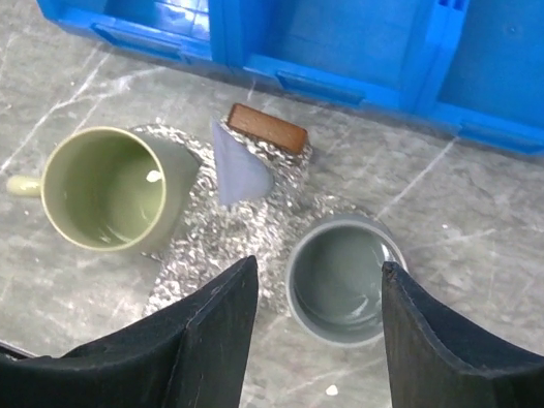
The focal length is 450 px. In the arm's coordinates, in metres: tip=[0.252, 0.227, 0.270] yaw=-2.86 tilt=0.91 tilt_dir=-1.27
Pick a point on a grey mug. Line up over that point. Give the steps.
Grey mug: pixel (343, 282)
Going straight down, the gripper lands at: (335, 244)
Error right in the picture ≈ 0.008 m
Error up in the picture ≈ -0.035 m
Picture right, in the arm's axes = (cos(yaw), sin(yaw)) = (cos(-2.86), sin(-2.86)) = (-0.961, -0.278)
Picture up, in the arm's axes = (-sin(yaw), cos(yaw)) = (0.278, -0.961)
Move = error right × picture right + error up × picture up = 0.008 × (-0.961, -0.278) + (-0.035) × (0.278, -0.961) = (-0.017, 0.031) m
Target = tip + move = (0.252, 0.227) + (-0.017, 0.031) = (0.235, 0.258) m
Length of the move = √((-0.017)² + 0.031²) = 0.035 m
Lined up before the move (within 0.02 m)? 0.035 ≥ 0.02, so no
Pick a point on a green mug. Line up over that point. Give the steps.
Green mug: pixel (108, 186)
Going straight down, the gripper lands at: (335, 244)
Error right in the picture ≈ -0.199 m
Error up in the picture ≈ 0.049 m
Picture right, in the arm's axes = (cos(yaw), sin(yaw)) = (cos(-2.86), sin(-2.86)) = (-0.961, -0.278)
Picture up, in the arm's axes = (-sin(yaw), cos(yaw)) = (0.278, -0.961)
Move = error right × picture right + error up × picture up = -0.199 × (-0.961, -0.278) + 0.049 × (0.278, -0.961) = (0.205, 0.008) m
Target = tip + move = (0.252, 0.227) + (0.205, 0.008) = (0.457, 0.235) m
Length of the move = √(0.205² + 0.008²) = 0.205 m
Lined up before the move (within 0.02 m)? 0.205 ≥ 0.02, so no
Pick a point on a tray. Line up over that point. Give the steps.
Tray: pixel (199, 247)
Going straight down, the gripper lands at: (335, 244)
Error right in the picture ≈ -0.103 m
Error up in the picture ≈ -0.001 m
Picture right, in the arm's axes = (cos(yaw), sin(yaw)) = (cos(-2.86), sin(-2.86)) = (-0.961, -0.278)
Picture up, in the arm's axes = (-sin(yaw), cos(yaw)) = (0.278, -0.961)
Move = error right × picture right + error up × picture up = -0.103 × (-0.961, -0.278) + (-0.001) × (0.278, -0.961) = (0.099, 0.030) m
Target = tip + move = (0.252, 0.227) + (0.099, 0.030) = (0.351, 0.257) m
Length of the move = √(0.099² + 0.030²) = 0.103 m
Lined up before the move (within 0.02 m)? 0.103 ≥ 0.02, so no
